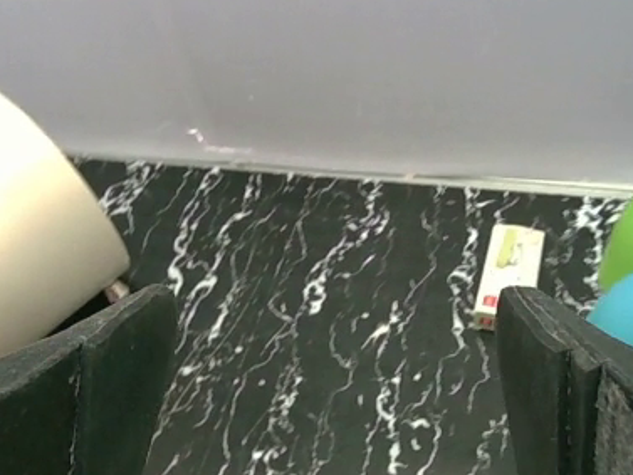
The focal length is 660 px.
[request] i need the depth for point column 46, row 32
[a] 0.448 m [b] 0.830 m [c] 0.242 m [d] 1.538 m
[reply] [b] 0.830 m
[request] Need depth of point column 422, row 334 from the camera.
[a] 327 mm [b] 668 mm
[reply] [b] 668 mm
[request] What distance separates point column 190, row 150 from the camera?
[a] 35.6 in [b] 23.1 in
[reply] [a] 35.6 in
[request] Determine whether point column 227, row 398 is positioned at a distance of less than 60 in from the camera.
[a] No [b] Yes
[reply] [b] Yes
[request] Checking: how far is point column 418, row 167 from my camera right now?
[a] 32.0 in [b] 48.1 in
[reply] [a] 32.0 in
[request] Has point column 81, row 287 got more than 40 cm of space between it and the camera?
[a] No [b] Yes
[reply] [b] Yes
